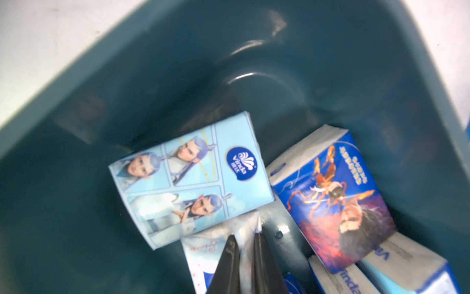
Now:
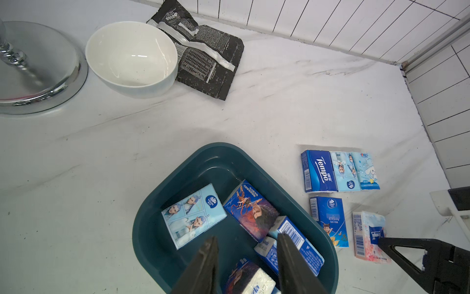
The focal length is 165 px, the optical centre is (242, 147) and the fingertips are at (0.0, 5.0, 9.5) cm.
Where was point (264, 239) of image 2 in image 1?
[347, 272]
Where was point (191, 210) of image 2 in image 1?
[186, 177]
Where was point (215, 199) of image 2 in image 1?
[252, 160]
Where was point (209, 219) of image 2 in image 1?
[230, 204]
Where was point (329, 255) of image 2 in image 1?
out of view
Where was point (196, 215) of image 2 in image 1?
[198, 191]
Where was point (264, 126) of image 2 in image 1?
out of view
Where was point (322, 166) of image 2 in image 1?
out of view
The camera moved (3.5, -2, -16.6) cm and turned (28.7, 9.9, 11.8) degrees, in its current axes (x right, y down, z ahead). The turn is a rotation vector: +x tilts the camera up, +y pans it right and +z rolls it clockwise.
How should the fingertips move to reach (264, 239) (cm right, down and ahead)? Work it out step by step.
In image 1: (347, 272)
Lens distortion: small
Corrected for the turn = (347, 272) rotated by (-28.7, -9.9, -11.8) degrees = (414, 411)
Parallax in y = 411 - 239 = 172 px
Pixels from centre = 411 - 147 = 264 px
Depth = (focal length * move down - pixels from centre * move ahead) / parallax = (165 * (-2) - 264 * (-16.6)) / 172 = (-330 - (-4382.4)) / 172 = 4052.4 / 172 = 23.6 cm
Right of the camera ~ 3.1 cm
Down from the camera ~ 12.3 cm
From the fingertips = (right, down, depth) - fingertips = (3.1, 12.3, 23.6) - (0.0, 5.0, 9.5) = (3.1, 7.3, 14.1) cm
Is that point where the fingertips would close? no
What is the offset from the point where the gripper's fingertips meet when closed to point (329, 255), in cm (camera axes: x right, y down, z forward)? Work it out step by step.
In image 1: out of view, so can't triangulate
Depth ~ 22.1 cm
Right of the camera ~ 11.5 cm
Down from the camera ~ 13.5 cm
From the fingertips = (right, down, depth) - fingertips = (11.5, 13.5, 22.1) - (0.0, 5.0, 9.5) = (11.5, 8.5, 12.6) cm
Is that point where the fingertips would close? no
